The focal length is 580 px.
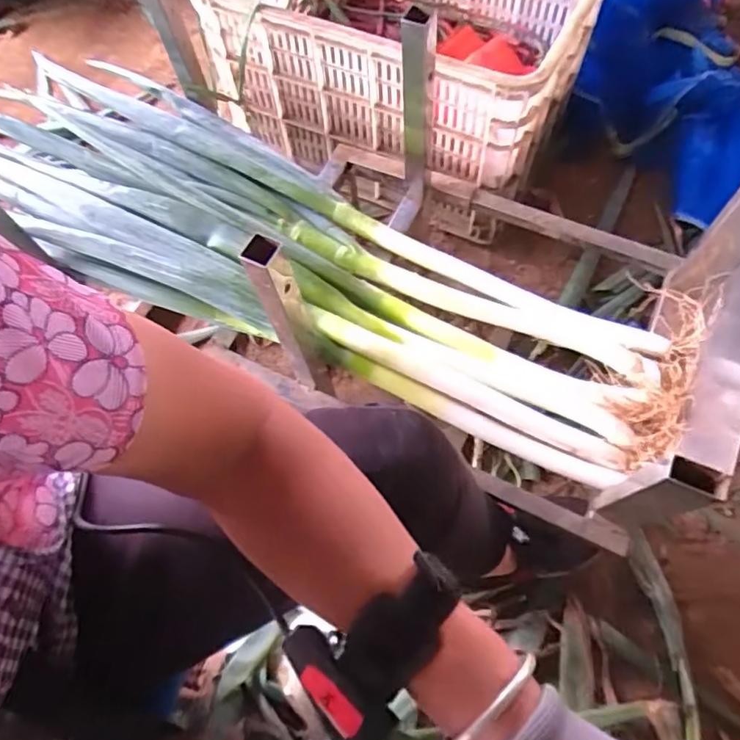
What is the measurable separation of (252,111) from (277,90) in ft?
0.260

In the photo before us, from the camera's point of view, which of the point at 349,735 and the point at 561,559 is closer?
the point at 349,735

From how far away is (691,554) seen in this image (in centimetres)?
71.5

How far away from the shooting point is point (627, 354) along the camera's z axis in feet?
1.989

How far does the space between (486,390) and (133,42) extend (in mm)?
1132

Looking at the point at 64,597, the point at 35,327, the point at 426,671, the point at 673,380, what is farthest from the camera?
the point at 673,380

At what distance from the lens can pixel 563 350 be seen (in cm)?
62.4

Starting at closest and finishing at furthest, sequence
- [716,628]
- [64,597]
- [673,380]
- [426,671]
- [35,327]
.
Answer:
[35,327]
[426,671]
[64,597]
[673,380]
[716,628]

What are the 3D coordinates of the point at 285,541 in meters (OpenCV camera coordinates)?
(-0.043, 0.086, 0.298)

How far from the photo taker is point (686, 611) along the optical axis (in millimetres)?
693

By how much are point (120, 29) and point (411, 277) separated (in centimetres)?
103.0

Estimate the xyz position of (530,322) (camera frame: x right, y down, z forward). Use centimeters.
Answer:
(17.2, -5.2, 63.3)

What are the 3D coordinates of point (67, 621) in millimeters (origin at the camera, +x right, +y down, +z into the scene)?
(-190, 158, 368)

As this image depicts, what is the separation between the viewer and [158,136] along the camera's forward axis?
2.344 feet

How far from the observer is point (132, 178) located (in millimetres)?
671

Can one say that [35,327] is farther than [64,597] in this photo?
No

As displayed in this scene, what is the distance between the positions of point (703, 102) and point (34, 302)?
1060mm

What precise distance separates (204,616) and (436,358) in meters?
0.318

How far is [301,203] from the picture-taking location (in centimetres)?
68.7

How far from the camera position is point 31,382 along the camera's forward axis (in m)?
0.211

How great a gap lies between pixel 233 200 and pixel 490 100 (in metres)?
0.330

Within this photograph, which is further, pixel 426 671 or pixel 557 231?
pixel 557 231

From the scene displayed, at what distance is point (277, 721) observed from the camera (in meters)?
0.632
